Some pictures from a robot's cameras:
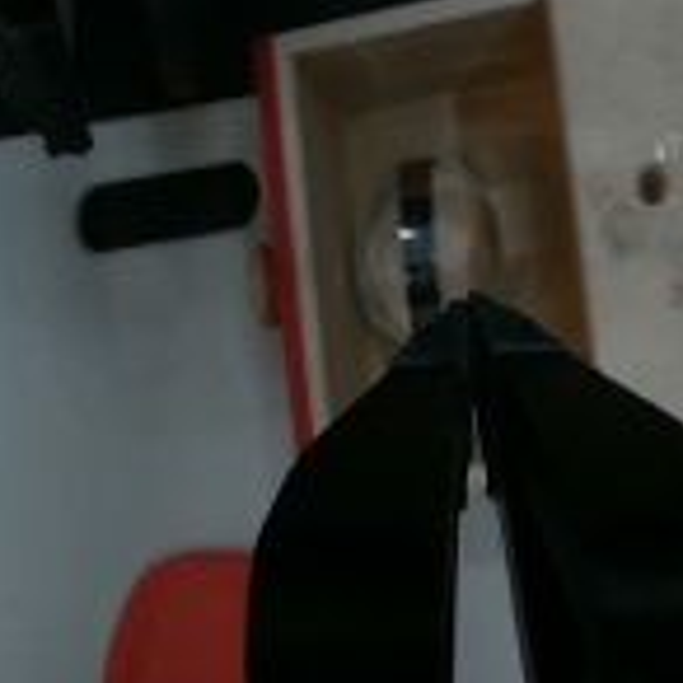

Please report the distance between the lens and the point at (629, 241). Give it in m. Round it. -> around 0.19m
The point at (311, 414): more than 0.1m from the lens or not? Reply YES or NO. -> YES
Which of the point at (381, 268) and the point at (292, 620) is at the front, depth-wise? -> the point at (292, 620)
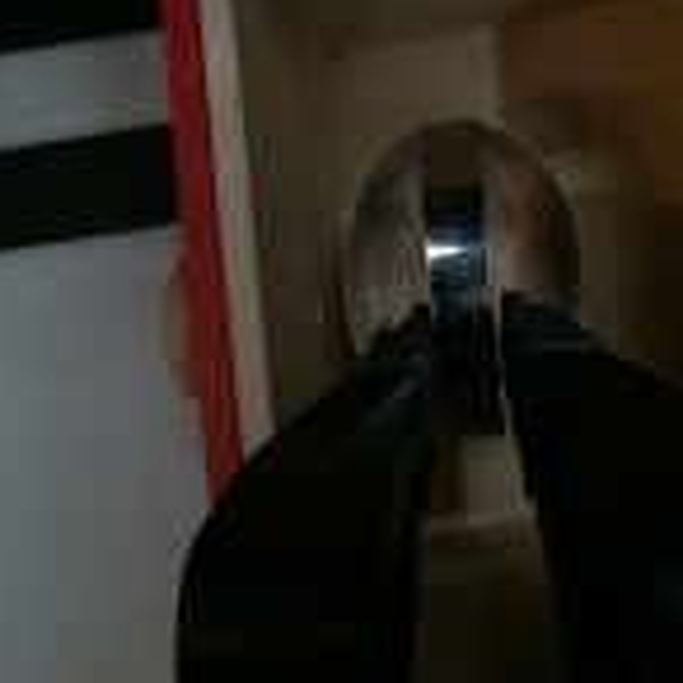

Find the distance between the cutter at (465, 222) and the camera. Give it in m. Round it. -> around 0.13m
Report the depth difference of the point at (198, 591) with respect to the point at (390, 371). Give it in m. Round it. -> around -0.04m
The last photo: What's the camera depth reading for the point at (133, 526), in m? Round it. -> around 0.22m
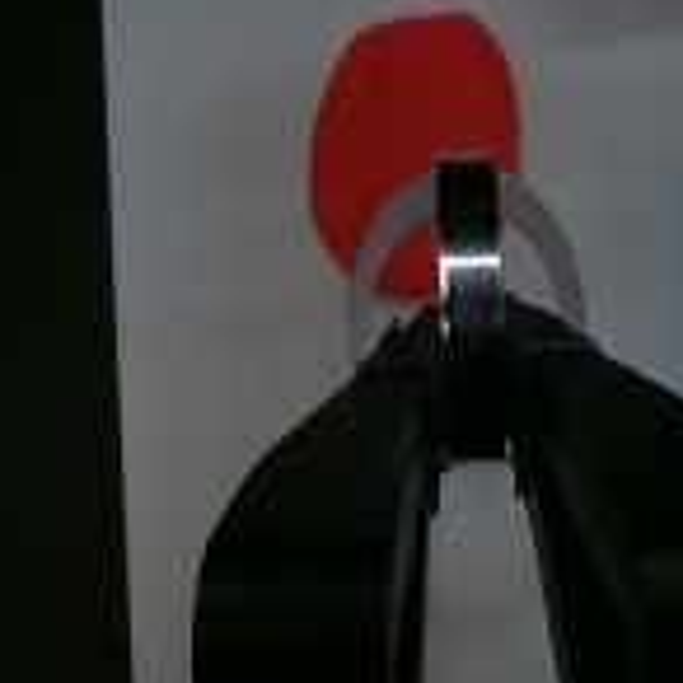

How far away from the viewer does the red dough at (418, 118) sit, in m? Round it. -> around 0.29m
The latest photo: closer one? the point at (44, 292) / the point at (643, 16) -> the point at (643, 16)
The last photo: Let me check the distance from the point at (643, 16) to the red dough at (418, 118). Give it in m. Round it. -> around 0.09m
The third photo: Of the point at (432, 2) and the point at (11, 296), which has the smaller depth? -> the point at (432, 2)
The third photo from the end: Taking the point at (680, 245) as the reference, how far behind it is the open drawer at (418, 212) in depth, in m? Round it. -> around 0.04m
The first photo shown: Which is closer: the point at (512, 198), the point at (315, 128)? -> the point at (315, 128)
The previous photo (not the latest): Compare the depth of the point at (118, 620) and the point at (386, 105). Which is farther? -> the point at (118, 620)
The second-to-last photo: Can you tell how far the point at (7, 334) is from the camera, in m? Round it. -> around 0.23m
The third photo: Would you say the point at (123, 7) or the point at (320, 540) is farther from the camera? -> the point at (123, 7)
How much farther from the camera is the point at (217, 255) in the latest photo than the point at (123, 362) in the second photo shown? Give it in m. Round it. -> 0.09m
